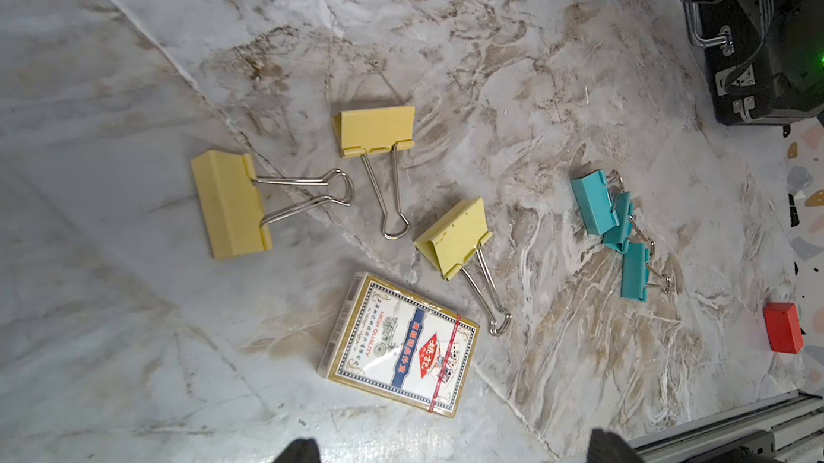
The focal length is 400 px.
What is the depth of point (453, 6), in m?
0.31
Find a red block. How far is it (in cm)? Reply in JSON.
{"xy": [781, 319], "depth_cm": 54.1}
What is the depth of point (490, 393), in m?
0.29
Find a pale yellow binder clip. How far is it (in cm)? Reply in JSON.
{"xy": [457, 237], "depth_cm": 27.0}
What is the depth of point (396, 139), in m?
0.26
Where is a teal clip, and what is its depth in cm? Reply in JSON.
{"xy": [591, 193], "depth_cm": 34.6}
